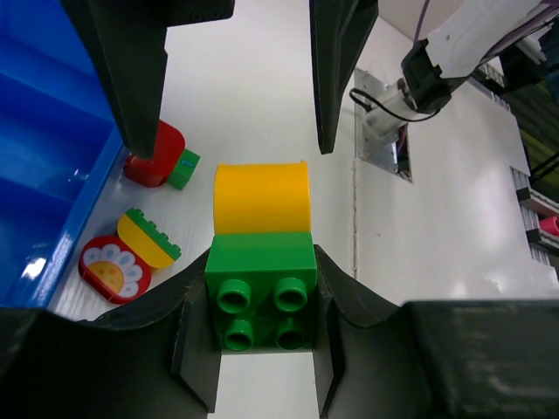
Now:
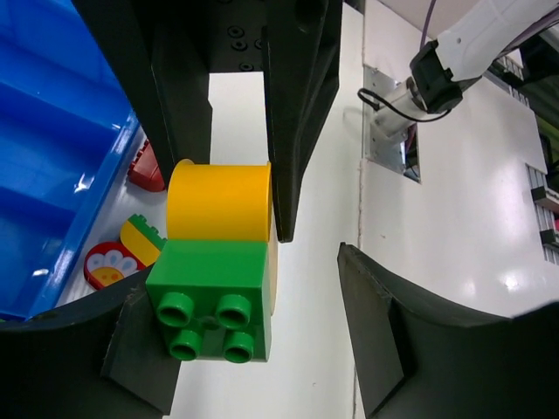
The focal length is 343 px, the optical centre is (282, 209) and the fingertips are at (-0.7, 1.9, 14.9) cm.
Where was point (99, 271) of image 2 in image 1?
[95, 265]
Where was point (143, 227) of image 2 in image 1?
[141, 221]
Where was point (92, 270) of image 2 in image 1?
[88, 264]
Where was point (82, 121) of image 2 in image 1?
[79, 112]
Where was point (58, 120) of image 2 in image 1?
[54, 111]
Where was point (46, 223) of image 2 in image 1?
[39, 216]
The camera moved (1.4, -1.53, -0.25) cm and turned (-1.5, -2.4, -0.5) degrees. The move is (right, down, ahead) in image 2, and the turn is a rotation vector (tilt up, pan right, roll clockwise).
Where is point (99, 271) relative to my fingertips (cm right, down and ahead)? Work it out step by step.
Same point in image 1: (95, 265)
Lens distortion: small
With the camera's turn undone = (95, 265) rotated by (1.5, 2.4, 0.5) degrees = (113, 253)
Parallax in y = 253 - 271 = -18 px
Pixels from centre = 253 - 209 = 44 px
Depth = (focal length × move down - pixels from centre × move ahead) / parallax = (343 × (-1.53) - 44 × (-0.25)) / (-18) = (-524.79 - (-11)) / (-18) = -513.79 / (-18) = 28.5 cm
Right of the camera ≈ -15.4 cm
Down from the camera ≈ 5.1 cm
Offset = (right, down, depth) - fingertips = (-15.4, 5.1, 28.5) - (-0.7, 1.9, 14.9) = (-14.7, 3.2, 13.6) cm
Between the fingers? no
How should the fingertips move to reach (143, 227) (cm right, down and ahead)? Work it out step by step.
Same point in image 1: (141, 221)
Lens distortion: small
With the camera's turn undone = (141, 221) rotated by (1.5, 2.4, 0.5) degrees = (158, 211)
Parallax in y = 211 - 227 = -16 px
Pixels from centre = 211 - 209 = 2 px
Depth = (focal length × move down - pixels from centre × move ahead) / parallax = (343 × (-1.53) - 2 × (-0.25)) / (-16) = (-524.79 - (-0.5)) / (-16) = -524.29 / (-16) = 32.8 cm
Right of the camera = (x - centre x) × depth / focal length = (143 - 282) × 32.8 / 343 = -13.3 cm
Down from the camera = (y - centre y) × depth / focal length = (227 - 209) × 32.8 / 343 = 1.7 cm
Offset = (right, down, depth) - fingertips = (-13.3, 1.7, 32.8) - (-0.7, 1.9, 14.9) = (-12.6, -0.2, 17.9) cm
Between the fingers? no
